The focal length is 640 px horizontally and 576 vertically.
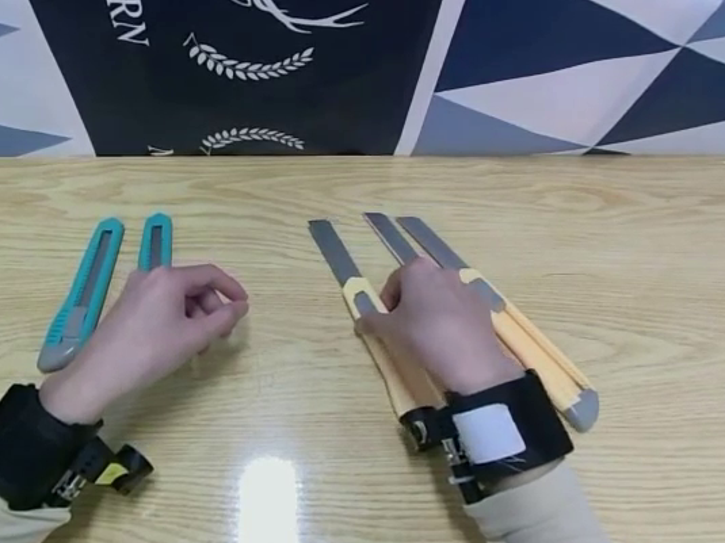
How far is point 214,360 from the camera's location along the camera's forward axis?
0.507 m

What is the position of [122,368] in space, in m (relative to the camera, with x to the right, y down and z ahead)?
(-0.142, 0.064, 0.372)

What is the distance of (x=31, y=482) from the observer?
35.0cm

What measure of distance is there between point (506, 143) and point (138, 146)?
0.357 meters

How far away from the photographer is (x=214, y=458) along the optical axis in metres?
0.468

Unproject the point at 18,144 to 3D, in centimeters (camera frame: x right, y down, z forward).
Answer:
(-33.5, -13.7, 58.1)

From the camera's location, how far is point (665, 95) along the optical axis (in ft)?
1.871

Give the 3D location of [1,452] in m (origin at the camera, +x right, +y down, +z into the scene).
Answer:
(-0.200, 0.111, 0.344)

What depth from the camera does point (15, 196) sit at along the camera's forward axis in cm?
57.0

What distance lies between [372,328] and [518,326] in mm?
123

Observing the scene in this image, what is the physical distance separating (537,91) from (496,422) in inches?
12.71

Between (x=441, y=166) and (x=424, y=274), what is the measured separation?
0.740 feet

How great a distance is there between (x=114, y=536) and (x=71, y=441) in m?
0.111

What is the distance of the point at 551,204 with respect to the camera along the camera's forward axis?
2.054 feet

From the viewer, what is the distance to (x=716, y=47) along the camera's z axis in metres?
0.509

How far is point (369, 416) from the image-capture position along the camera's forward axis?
1.636ft

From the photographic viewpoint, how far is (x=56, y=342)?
19.05 inches

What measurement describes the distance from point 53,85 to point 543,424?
473mm
